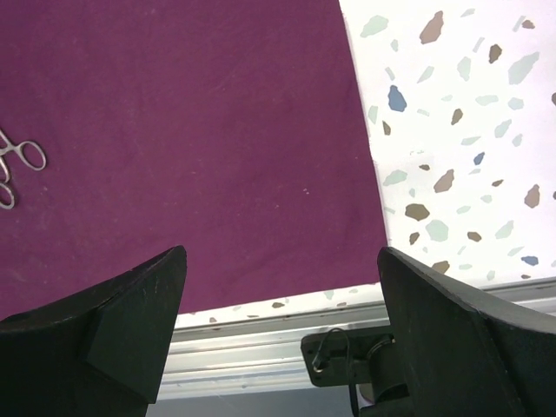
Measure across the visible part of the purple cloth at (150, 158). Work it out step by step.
Actual size ≈ 33.9 cm
Opposite edges: (7, 158), (370, 158)
Size in pixels = 370 − 7 = 363 px
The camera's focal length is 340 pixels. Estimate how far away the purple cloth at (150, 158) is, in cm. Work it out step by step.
Distance = focal length × actual size / size in pixels = 340 × 33.9 / 363 = 31.8 cm
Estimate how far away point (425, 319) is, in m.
0.10
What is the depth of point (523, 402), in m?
0.06
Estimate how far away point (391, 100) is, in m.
0.27
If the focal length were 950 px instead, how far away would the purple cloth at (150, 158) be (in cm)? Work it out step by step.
Distance = focal length × actual size / size in pixels = 950 × 33.9 / 363 = 88.7 cm
